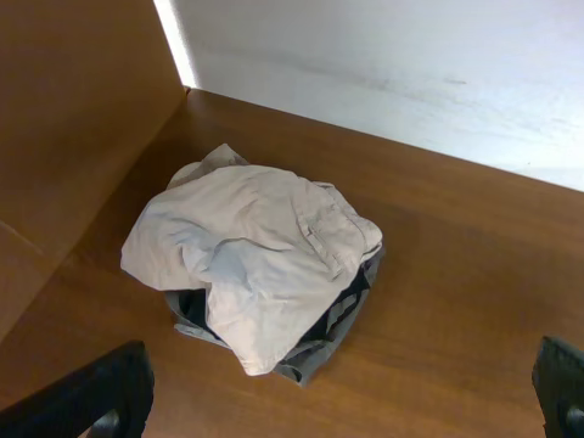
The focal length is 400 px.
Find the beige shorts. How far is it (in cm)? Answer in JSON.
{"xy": [254, 248], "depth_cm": 44.1}
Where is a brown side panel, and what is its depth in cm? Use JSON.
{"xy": [55, 122], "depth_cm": 54.7}
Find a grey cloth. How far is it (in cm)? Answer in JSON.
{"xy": [307, 358], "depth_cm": 52.5}
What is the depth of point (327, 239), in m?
0.52
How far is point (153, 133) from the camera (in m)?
0.76
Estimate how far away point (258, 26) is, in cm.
67.2
